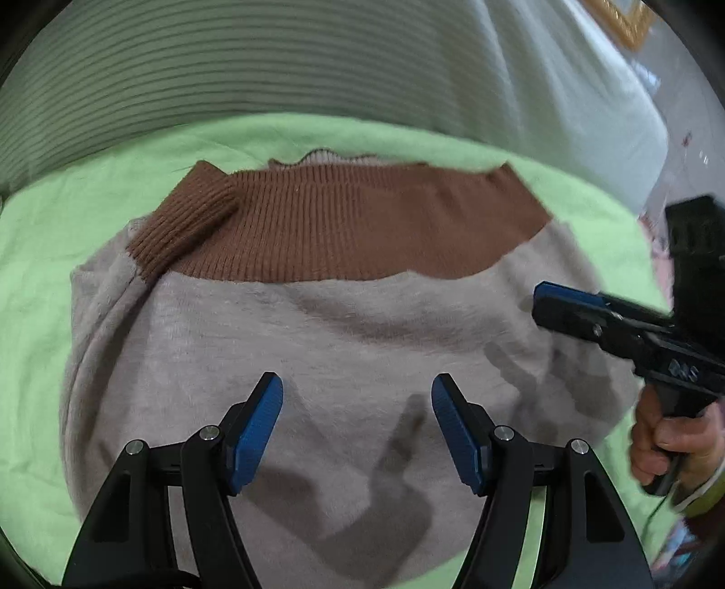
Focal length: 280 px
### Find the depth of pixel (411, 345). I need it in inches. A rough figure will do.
approximately 6 in

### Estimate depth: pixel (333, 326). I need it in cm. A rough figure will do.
approximately 15 cm

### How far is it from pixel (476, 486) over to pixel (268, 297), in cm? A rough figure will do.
approximately 14 cm

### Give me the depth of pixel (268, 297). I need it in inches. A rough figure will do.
approximately 6 in

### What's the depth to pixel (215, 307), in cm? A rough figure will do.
approximately 15 cm

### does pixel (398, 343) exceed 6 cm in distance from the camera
yes

